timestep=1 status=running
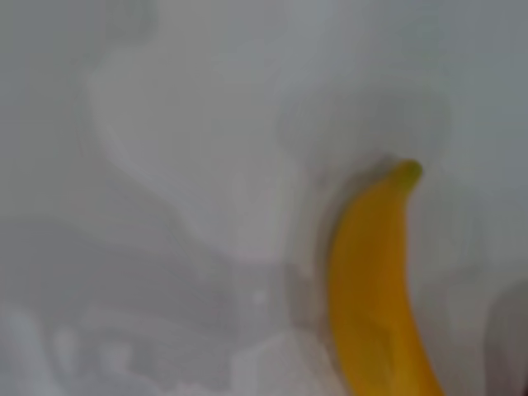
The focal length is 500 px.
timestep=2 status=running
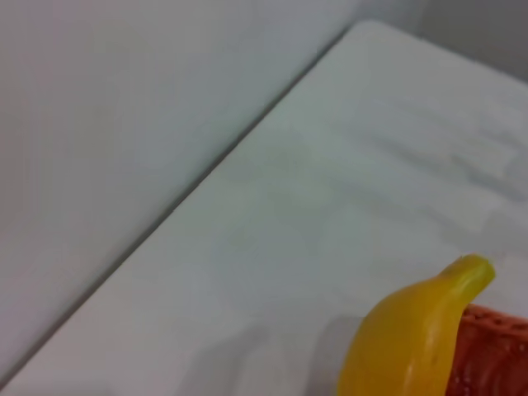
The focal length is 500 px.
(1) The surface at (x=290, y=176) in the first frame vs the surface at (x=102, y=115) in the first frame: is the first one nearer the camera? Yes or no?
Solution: no
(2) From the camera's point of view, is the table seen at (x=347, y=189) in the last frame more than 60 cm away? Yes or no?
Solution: no
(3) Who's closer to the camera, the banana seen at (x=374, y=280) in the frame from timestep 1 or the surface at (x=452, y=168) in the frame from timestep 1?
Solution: the banana seen at (x=374, y=280) in the frame from timestep 1
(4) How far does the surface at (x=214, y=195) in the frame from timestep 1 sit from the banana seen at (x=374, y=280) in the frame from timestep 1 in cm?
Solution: 8.4 cm
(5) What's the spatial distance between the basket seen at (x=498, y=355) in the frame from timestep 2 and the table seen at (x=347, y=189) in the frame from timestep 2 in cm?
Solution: 20.3 cm
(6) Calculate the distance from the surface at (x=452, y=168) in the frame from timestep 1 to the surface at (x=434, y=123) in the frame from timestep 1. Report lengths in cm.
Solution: 3.1 cm
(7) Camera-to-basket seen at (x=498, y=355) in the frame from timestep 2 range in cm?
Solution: 31.9 cm
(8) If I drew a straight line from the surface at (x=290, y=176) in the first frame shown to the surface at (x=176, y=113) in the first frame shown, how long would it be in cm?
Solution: 6.6 cm
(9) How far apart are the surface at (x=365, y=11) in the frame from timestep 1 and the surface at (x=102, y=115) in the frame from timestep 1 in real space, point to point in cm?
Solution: 14.9 cm
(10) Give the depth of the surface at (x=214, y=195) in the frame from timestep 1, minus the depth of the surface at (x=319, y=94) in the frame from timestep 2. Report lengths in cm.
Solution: -32.0 cm
